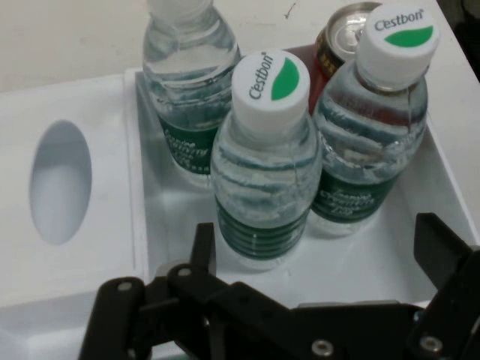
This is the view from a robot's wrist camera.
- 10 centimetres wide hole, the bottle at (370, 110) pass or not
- Yes.
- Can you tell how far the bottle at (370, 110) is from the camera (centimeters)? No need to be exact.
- Approximately 22 centimetres.
